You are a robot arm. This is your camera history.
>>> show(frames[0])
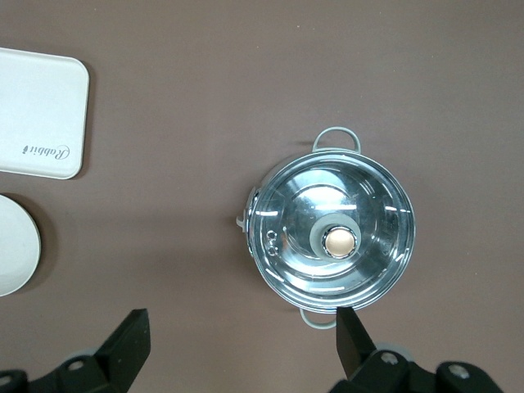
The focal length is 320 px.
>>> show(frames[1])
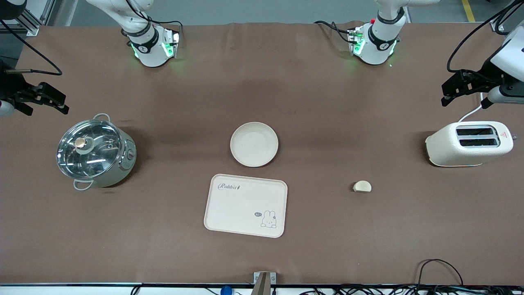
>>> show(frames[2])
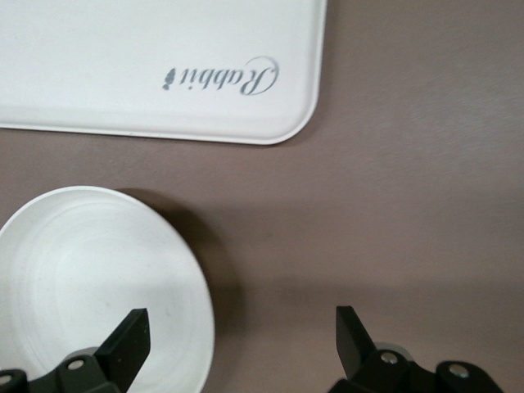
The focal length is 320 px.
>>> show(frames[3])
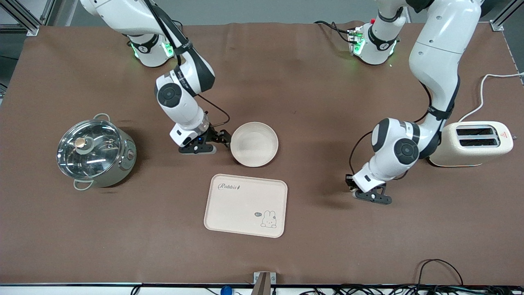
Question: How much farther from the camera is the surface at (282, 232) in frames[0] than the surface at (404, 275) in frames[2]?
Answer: 28.9 centimeters.

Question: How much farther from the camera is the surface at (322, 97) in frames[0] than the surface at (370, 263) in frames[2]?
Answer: 35.1 centimeters.

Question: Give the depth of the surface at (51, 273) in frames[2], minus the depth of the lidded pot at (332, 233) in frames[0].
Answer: -14.1 centimeters.

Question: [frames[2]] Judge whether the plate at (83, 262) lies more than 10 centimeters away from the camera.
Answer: Yes.

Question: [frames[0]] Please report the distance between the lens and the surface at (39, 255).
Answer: 59.1 centimeters.

